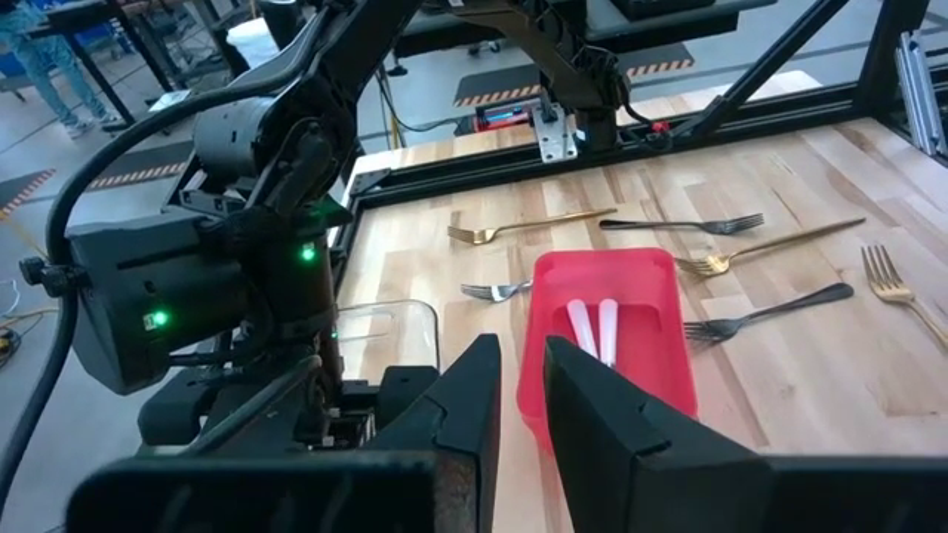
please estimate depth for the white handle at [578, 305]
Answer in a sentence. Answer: It's roughly 48.7 cm from the lens.
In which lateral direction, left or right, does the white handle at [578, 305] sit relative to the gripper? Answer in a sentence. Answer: For the white handle at [578, 305], it's right.
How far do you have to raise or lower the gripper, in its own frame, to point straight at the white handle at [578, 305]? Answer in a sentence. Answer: Go 14.4 cm down.
